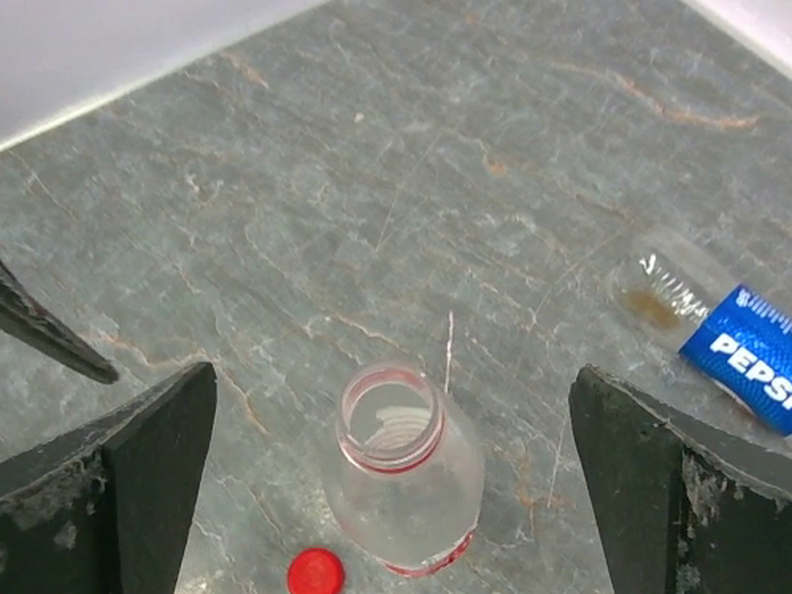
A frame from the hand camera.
Operator: If x were measured leftward from the right edge, which of the label seen at (754, 350) and the image centre would have the higher x, the object or the centre?
Robot: the centre
Operator: If the image were flipped vertically, which would be further left, the label seen at (754, 350) or the red cap seen at (316, 569)?
Robot: the red cap
Operator: Rotating the picture 90 degrees counterclockwise, which would sit farther right, the label seen at (754, 350) or the red cap seen at (316, 569)?
Robot: the red cap
